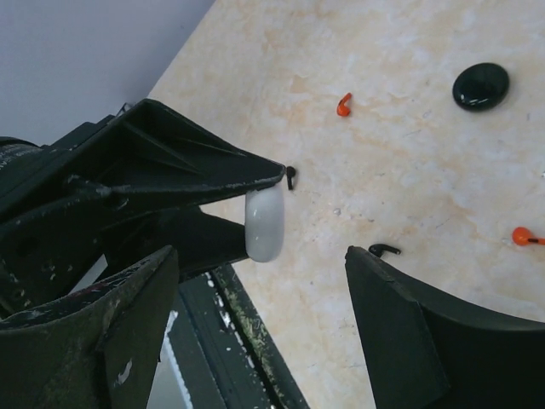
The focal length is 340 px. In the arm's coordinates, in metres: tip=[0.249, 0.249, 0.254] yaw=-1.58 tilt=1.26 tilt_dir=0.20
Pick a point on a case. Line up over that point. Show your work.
Case: at (265, 223)
Spot straight below the gripper: (395, 290)
Offset right in the image ≈ -0.004 m
Offset up in the image ≈ 0.016 m
Image right, in the arm's axes = (cos(yaw), sin(yaw)) = (cos(-1.58), sin(-1.58)) = (-0.009, -1.000)
Image up, in the arm's axes = (-sin(yaw), cos(yaw)) = (1.000, -0.009)
Move = offset right × image right + offset up × image up = -0.004 × (-0.009, -1.000) + 0.016 × (1.000, -0.009) = (0.016, 0.004) m
New position = tip + move = (0.249, 0.249) + (0.016, 0.004) = (0.265, 0.253) m
Length of the move = √(0.016² + 0.004²) = 0.016 m
Lined up before moving (within 0.02 m)? 0.016 < 0.02, so yes
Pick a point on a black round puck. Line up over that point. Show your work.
Black round puck: at (481, 85)
Spot straight below the gripper: (395, 290)
Offset right in the image ≈ 0.109 m
Offset up in the image ≈ 0.187 m
Image right, in the arm's axes = (cos(yaw), sin(yaw)) = (cos(-1.58), sin(-1.58)) = (-0.009, -1.000)
Image up, in the arm's axes = (-sin(yaw), cos(yaw)) = (1.000, -0.009)
Move = offset right × image right + offset up × image up = 0.109 × (-0.009, -1.000) + 0.187 × (1.000, -0.009) = (0.186, -0.111) m
New position = tip + move = (0.249, 0.249) + (0.186, -0.111) = (0.435, 0.138) m
Length of the move = √(0.186² + (-0.111)²) = 0.217 m
Lined up before moving (within 0.02 m)? 0.217 ≥ 0.02, so no
